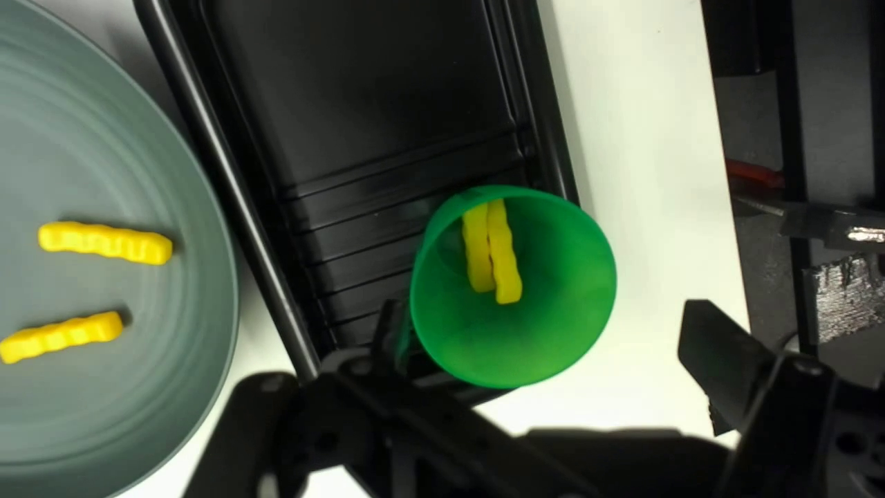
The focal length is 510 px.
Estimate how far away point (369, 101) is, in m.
0.241
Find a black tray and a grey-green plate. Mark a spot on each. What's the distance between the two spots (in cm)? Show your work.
Black tray: at (367, 106), depth ~ 24.2 cm
Grey-green plate: at (106, 403), depth ~ 26.4 cm
Gap in the image plane ~ 20.4 cm
Depth gap = 26.4 - 24.2 = 2.2 cm
Distance = sqrt(gap in the image plane**2 + depth gap**2) = sqrt(20.4**2 + 2.2**2) = 20.5 cm
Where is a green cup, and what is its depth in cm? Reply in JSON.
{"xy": [502, 346], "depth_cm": 21.7}
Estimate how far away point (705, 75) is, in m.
0.255
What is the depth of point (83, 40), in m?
0.193
